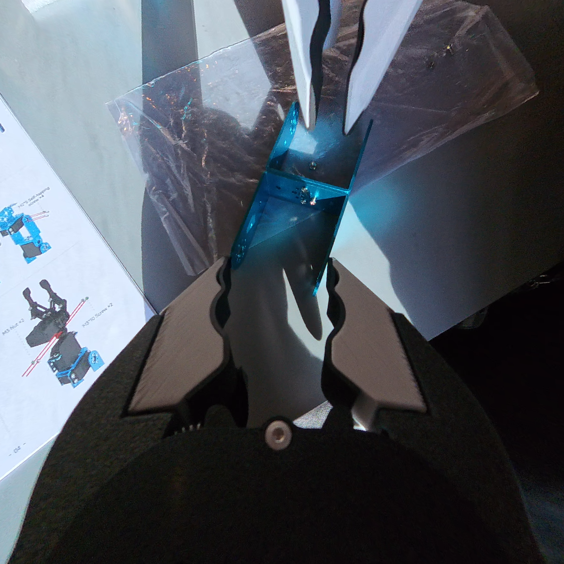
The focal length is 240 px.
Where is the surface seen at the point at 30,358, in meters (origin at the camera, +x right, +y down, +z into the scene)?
(-0.162, 0.049, 0.152)

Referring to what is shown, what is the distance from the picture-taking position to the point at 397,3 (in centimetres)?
10.8

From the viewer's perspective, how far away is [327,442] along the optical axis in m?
0.050

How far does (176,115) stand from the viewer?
194 mm

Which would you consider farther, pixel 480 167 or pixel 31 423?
pixel 480 167

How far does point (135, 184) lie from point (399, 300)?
209 millimetres

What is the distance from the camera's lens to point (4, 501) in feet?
0.437

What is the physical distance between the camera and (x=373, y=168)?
176 mm

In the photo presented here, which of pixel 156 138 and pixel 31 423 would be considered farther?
pixel 156 138

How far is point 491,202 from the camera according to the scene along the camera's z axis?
0.166m

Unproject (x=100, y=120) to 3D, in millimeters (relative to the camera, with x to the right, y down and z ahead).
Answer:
(-150, -134, 196)

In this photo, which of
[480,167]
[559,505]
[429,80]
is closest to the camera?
[559,505]

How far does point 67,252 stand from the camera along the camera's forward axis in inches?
6.67

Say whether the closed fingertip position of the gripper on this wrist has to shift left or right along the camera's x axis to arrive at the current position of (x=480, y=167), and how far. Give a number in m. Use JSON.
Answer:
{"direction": "right", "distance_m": 0.145}

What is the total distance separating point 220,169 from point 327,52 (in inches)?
5.54

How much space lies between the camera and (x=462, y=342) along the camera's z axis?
151 mm

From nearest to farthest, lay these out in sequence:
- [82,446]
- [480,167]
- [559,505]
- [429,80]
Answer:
[82,446], [559,505], [480,167], [429,80]

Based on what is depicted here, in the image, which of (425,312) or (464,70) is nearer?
(425,312)

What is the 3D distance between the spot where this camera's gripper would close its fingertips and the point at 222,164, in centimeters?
9.3

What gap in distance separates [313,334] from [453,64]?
249mm

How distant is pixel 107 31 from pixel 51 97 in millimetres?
83

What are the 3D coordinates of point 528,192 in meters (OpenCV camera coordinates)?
(0.173, -0.063, 0.166)

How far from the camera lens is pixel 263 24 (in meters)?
0.213

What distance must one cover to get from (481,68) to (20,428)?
1.366 ft

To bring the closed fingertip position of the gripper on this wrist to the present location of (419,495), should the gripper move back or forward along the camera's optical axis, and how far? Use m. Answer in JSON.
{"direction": "back", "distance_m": 0.109}

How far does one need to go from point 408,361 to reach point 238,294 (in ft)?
0.362

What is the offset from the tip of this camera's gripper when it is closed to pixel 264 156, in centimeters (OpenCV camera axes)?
(-1.3, -8.2, 2.9)
